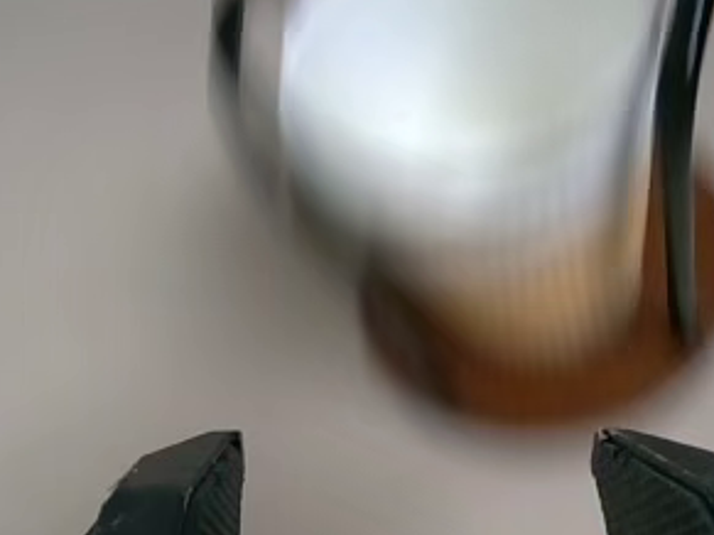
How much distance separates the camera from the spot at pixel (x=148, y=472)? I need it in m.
I'd estimate 0.081 m.
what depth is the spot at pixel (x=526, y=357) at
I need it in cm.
Approximately 25.1 cm.
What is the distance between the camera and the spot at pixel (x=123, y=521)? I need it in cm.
It's about 7.3 cm away.
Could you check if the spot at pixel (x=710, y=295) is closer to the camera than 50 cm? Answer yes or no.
yes
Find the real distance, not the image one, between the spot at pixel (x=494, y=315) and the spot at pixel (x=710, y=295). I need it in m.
Around 0.063 m.
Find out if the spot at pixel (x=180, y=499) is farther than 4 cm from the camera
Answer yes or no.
yes
